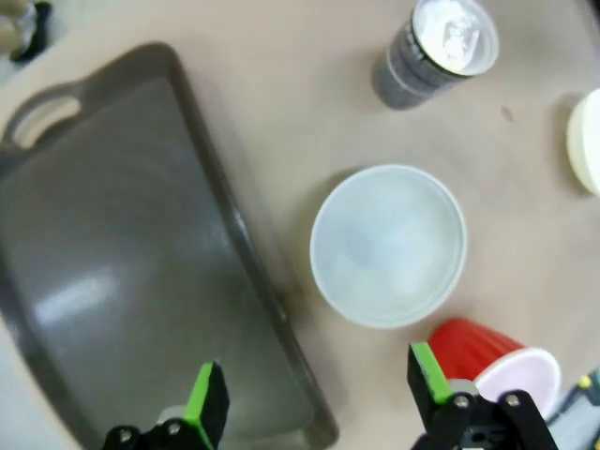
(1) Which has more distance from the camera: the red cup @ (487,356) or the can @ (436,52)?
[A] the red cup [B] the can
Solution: [A] the red cup
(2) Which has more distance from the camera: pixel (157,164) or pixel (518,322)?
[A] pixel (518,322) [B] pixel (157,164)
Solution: [A] pixel (518,322)
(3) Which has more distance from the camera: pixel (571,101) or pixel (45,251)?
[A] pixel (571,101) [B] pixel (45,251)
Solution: [A] pixel (571,101)
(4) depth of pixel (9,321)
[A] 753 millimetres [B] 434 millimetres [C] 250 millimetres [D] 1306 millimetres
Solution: [C] 250 millimetres
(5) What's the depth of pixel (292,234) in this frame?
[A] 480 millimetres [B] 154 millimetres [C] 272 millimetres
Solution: [C] 272 millimetres
